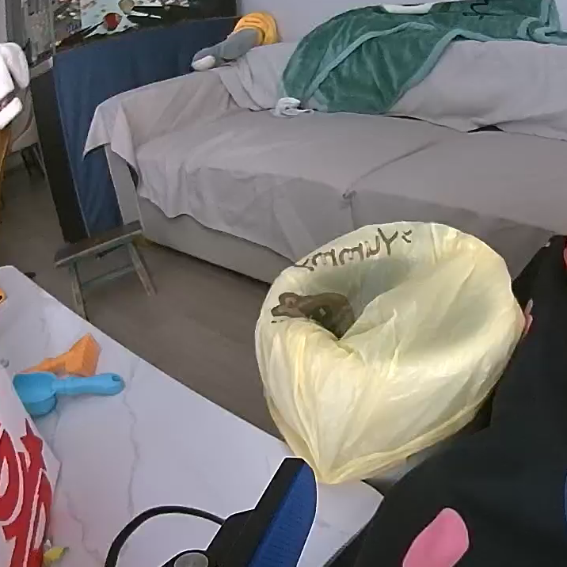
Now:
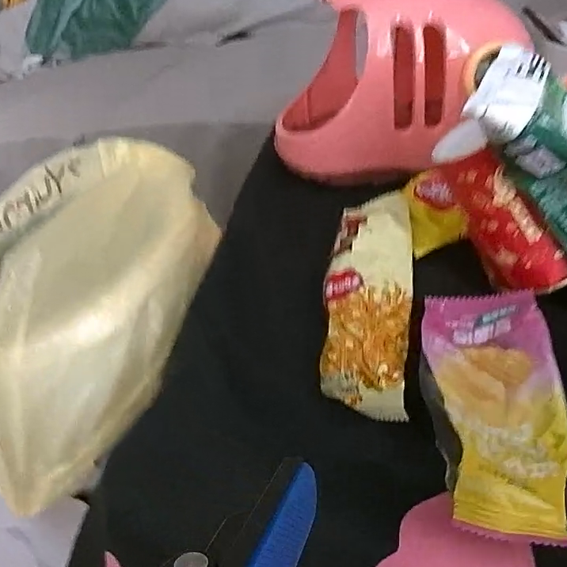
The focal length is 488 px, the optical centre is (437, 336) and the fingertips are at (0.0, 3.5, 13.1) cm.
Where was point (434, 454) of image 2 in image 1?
out of view
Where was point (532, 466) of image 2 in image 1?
out of view
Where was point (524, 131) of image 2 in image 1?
out of view
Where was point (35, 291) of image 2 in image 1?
[410, 329]
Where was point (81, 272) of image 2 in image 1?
[436, 323]
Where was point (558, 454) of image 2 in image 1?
out of view
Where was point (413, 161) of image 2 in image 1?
out of view
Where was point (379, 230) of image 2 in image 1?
out of view
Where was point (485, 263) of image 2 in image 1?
out of view
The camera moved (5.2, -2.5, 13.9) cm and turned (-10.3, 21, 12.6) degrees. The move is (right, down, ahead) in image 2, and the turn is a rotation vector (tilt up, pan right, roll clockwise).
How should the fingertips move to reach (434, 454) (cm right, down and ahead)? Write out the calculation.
In image 1: out of view, so can't triangulate
Depth ≈ 19.6 cm
Right of the camera = (x - centre x) · depth / focal length = (434 - 437) · 19.6 / 488 = -0.1 cm
Down from the camera = (y - centre y) · depth / focal length = (454 - 336) · 19.6 / 488 = 4.7 cm
Offset = (right, down, depth) - fingertips = (-0.1, 4.7, 19.6) - (0.0, 3.5, 13.1) = (-0.1, 1.2, 6.5) cm
If I closed now, would that point be between the fingertips? no
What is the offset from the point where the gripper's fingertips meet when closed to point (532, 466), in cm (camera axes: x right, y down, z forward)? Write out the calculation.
In image 1: out of view, so can't triangulate
Depth ≈ 16.9 cm
Right of the camera ≈ 3.4 cm
Down from the camera ≈ 4.7 cm
Offset = (right, down, depth) - fingertips = (3.4, 4.7, 16.9) - (0.0, 3.5, 13.1) = (3.4, 1.2, 3.8) cm
If I closed now, would that point be between the fingertips? no
